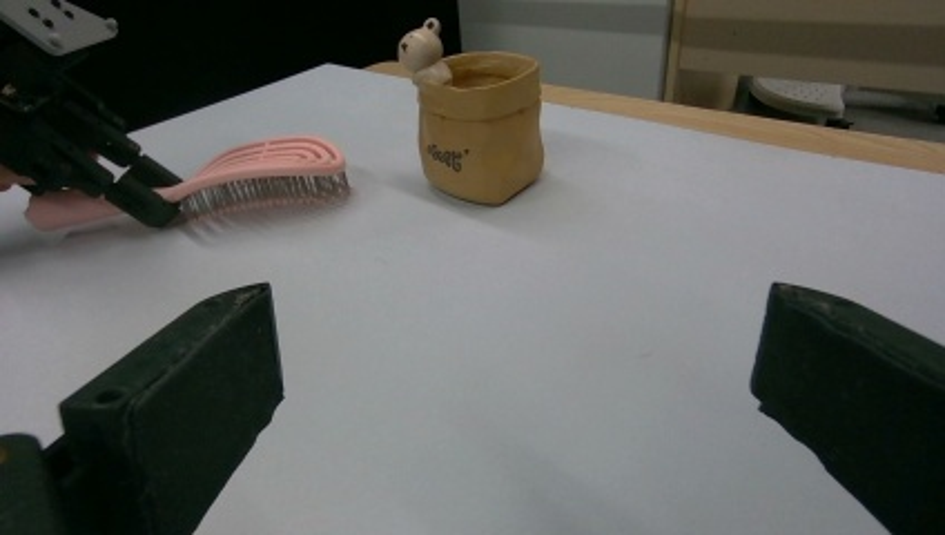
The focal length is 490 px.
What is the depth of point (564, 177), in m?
0.333
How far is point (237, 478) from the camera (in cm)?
18.0
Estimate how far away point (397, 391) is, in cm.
20.4
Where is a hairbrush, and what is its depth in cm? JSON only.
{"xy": [268, 168], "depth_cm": 32.0}
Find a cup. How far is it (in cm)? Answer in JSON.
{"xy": [484, 125], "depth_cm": 28.1}
